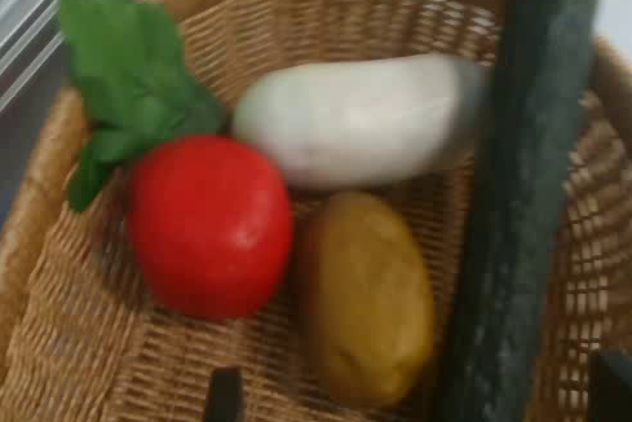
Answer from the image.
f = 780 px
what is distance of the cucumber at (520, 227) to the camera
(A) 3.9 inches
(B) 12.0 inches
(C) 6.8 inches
B
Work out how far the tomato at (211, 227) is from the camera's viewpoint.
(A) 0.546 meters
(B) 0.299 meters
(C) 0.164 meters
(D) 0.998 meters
B
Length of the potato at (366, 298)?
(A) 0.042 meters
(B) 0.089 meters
B
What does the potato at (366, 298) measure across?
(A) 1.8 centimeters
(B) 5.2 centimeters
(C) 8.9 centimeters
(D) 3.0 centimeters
B
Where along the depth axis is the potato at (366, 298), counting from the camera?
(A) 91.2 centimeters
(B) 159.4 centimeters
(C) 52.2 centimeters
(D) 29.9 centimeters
D
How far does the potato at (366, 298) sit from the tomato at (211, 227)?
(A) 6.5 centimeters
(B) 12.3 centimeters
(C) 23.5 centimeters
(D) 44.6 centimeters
A
